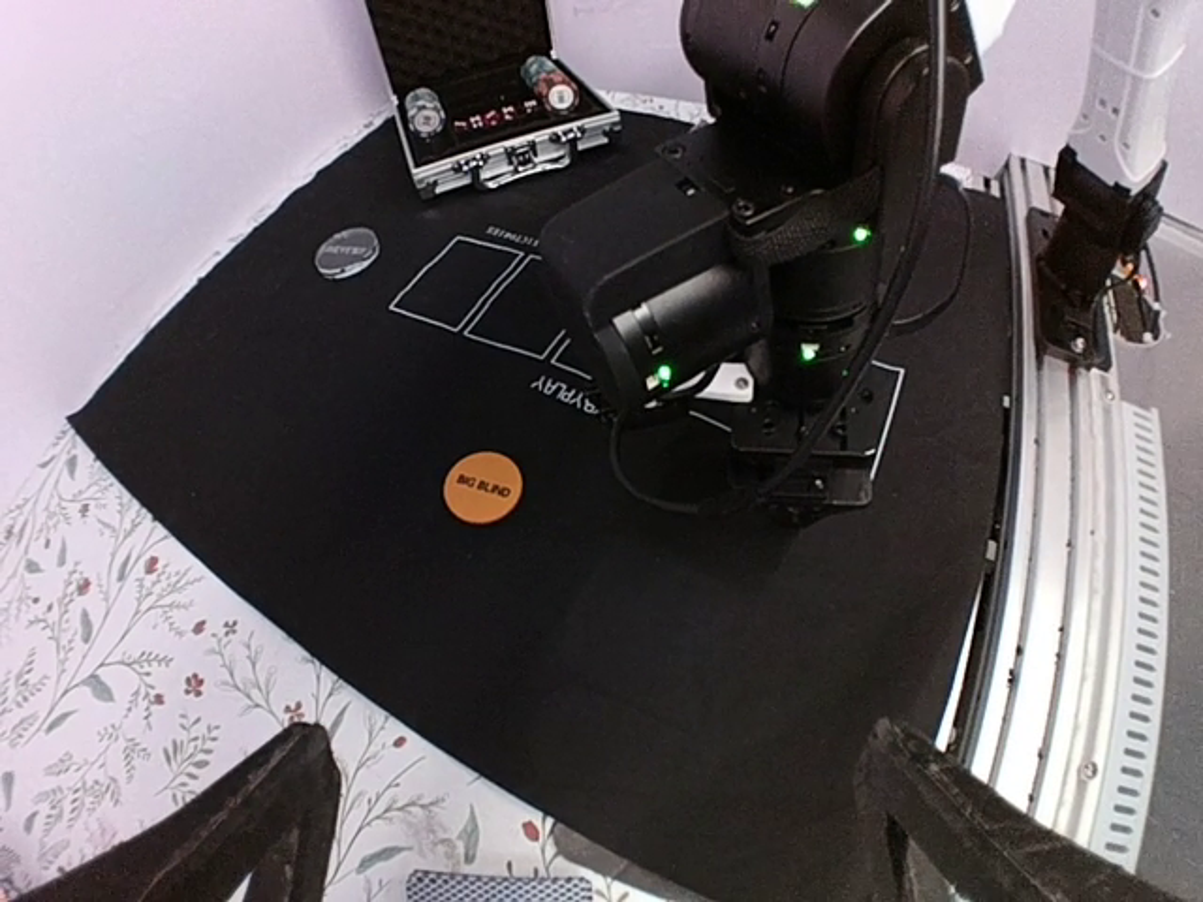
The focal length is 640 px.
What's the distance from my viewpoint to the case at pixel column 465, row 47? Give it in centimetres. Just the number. 63
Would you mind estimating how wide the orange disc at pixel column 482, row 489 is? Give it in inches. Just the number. 2
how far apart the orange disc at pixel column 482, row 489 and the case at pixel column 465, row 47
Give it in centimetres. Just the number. 55
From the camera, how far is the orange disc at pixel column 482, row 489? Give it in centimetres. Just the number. 38
